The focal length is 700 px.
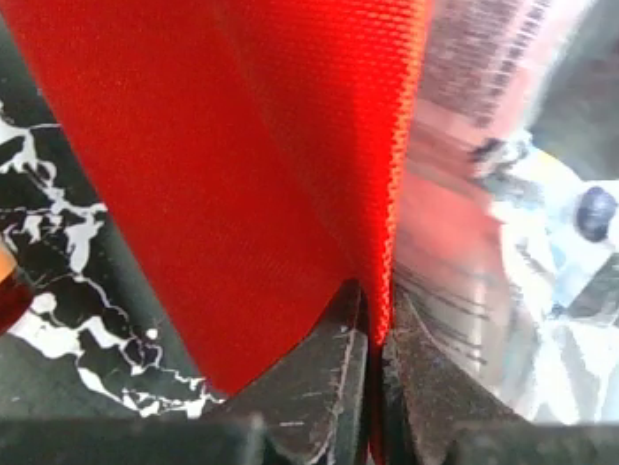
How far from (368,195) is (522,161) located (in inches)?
1.20

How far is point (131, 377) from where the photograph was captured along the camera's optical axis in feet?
0.852

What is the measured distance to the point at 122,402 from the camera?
10.13 inches

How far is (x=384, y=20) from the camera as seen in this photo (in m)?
0.095

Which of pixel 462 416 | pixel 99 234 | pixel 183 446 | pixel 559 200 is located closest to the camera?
pixel 183 446

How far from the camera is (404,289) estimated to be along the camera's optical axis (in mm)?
133

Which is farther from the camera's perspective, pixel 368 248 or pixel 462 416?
pixel 368 248

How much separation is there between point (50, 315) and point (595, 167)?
182 mm

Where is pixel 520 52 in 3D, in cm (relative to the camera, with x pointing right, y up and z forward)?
(3.4, 2.9, 10.7)

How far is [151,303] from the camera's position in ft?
0.864

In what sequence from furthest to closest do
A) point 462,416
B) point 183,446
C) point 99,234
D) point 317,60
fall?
point 99,234 → point 317,60 → point 462,416 → point 183,446

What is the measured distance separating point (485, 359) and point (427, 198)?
1.35 inches

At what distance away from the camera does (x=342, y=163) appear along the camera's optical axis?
110 mm

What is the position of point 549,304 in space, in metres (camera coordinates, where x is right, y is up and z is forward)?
(0.046, -0.014, 0.129)

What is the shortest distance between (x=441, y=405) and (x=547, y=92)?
5.8 cm

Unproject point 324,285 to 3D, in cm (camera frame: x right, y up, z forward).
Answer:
(0.3, -1.1, 14.3)

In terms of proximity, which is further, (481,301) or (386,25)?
(481,301)

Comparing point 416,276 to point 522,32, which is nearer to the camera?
point 522,32

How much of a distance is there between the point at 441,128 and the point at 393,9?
0.092 ft

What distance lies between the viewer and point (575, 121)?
117 mm

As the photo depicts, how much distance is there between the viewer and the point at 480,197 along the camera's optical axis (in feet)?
0.392

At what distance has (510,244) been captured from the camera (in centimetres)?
12.2

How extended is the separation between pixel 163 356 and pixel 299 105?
0.179m
